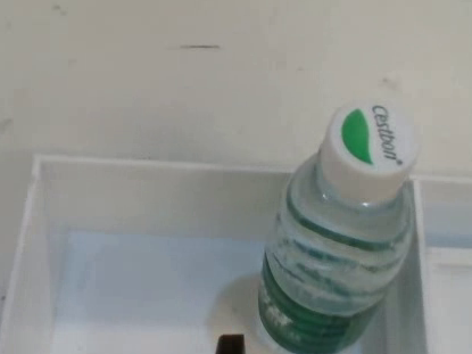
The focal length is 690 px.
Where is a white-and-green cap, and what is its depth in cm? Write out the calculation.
Pixel: (367, 154)
Edge pixels: (350, 199), (387, 106)
Apparent size = √((387 - 350)² + (199 - 106)²) = 100 px
Actual size ≈ 3.7 cm
Depth = focal length × actual size / apparent size = 690 × 3.7 / 100 = 25.5 cm
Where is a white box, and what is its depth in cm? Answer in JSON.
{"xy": [138, 263], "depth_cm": 40.2}
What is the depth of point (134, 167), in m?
0.355
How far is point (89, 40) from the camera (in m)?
0.483
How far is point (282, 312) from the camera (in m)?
0.326
